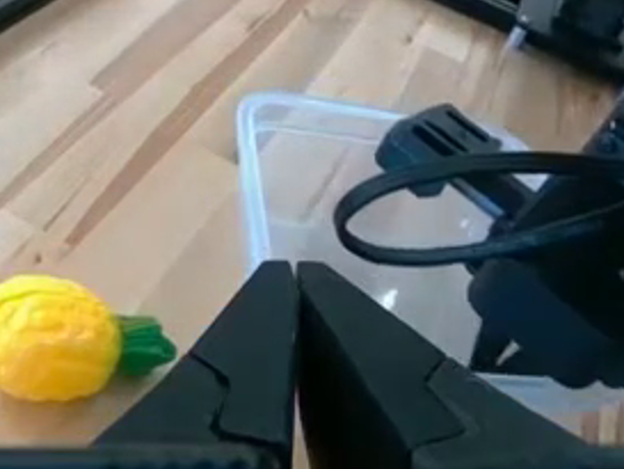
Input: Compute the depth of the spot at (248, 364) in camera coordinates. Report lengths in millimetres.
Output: 73mm
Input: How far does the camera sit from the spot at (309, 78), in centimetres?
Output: 52.5cm
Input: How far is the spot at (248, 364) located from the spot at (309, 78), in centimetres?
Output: 46.8cm
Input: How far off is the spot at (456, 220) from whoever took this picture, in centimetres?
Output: 44.8cm
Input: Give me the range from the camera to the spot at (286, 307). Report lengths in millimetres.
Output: 89mm
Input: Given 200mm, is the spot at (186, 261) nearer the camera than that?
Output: Nope
